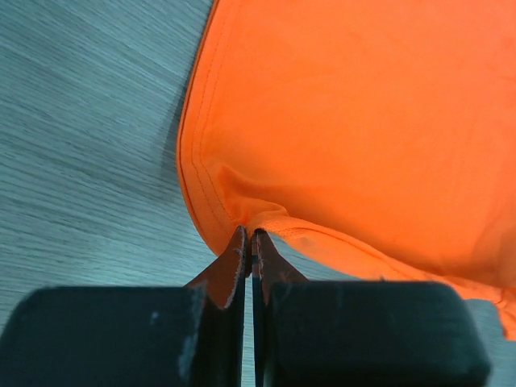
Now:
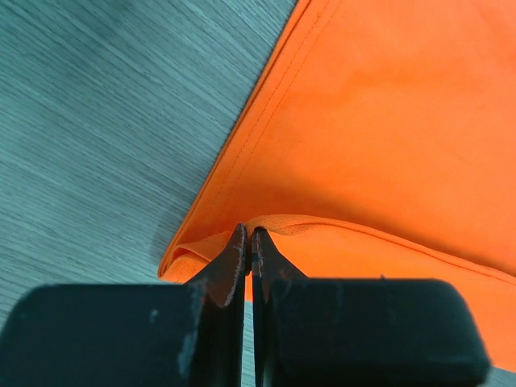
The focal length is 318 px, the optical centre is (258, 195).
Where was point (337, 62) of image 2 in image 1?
out of view
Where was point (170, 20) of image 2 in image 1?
out of view
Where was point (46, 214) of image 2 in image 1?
[37, 97]
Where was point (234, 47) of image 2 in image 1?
out of view
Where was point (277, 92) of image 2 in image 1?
out of view
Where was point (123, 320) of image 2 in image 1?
on the gripper
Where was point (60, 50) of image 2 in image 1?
out of view
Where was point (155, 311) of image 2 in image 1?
on the gripper
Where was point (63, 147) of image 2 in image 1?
[42, 26]
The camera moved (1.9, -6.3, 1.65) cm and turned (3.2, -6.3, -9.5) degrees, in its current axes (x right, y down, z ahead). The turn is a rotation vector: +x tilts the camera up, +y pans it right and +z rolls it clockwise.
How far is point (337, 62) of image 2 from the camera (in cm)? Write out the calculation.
Match in image 1: out of view, so can't triangulate
Estimated depth ≈ 18.6 cm
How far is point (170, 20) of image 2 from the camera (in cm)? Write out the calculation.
Match in image 1: out of view, so can't triangulate
Estimated depth ≈ 14.9 cm
